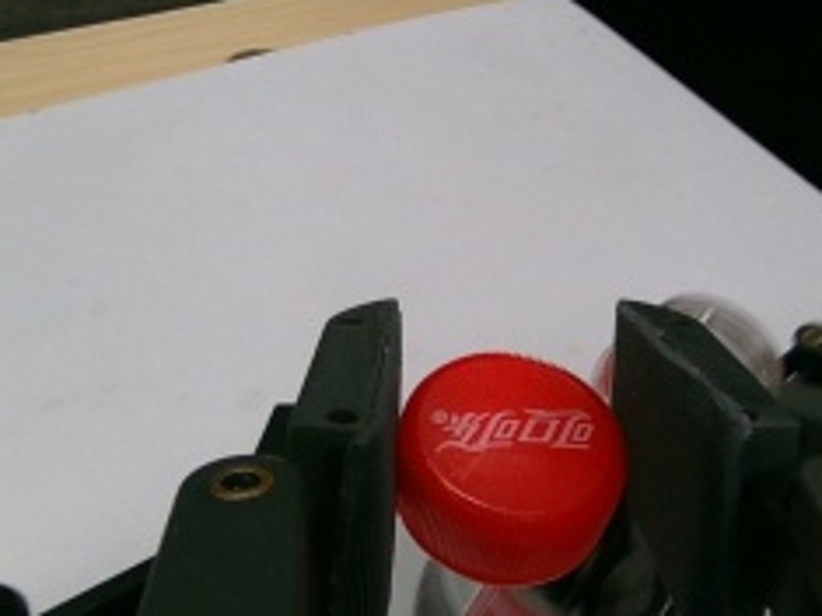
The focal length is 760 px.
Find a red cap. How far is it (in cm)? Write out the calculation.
Pixel: (508, 428)
Opposite edges: (512, 358), (512, 582)
Span in pixels = 582 - 358 = 224 px
Physical span ≈ 3.0 cm
Depth = focal length · physical span / span in pixels = 760 · 3.0 / 224 = 10.2 cm
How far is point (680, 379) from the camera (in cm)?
8.9
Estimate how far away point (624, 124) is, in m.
0.488
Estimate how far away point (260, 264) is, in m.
0.359
